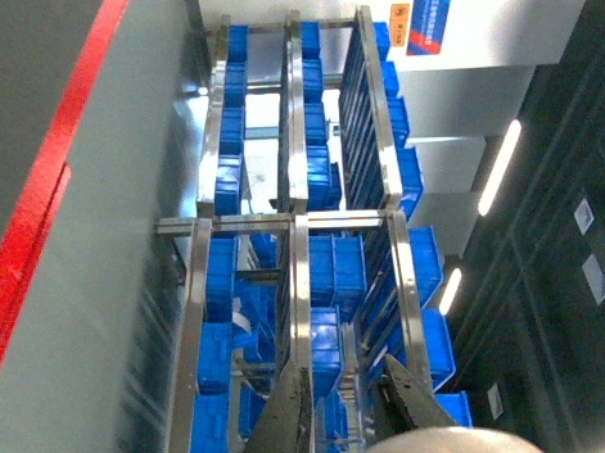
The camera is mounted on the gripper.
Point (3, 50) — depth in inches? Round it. Approximately 11 inches.
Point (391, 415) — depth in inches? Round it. Approximately 4 inches.
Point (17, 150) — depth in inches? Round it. Approximately 11 inches.
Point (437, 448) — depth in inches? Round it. Approximately 3 inches.
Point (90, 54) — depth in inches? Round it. Approximately 16 inches.
